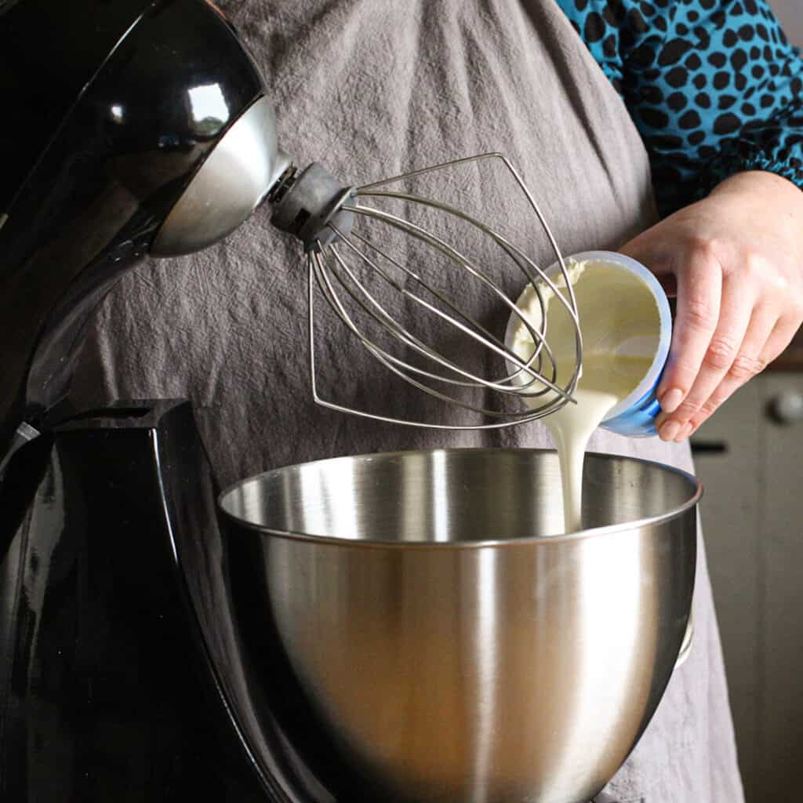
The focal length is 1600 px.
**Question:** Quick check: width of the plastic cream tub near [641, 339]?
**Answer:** Something like 9.8 cm.

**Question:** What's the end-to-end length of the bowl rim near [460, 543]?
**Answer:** I'd guess 18.9 cm.

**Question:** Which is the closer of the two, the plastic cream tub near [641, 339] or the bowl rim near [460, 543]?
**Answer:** The closer one is the bowl rim.

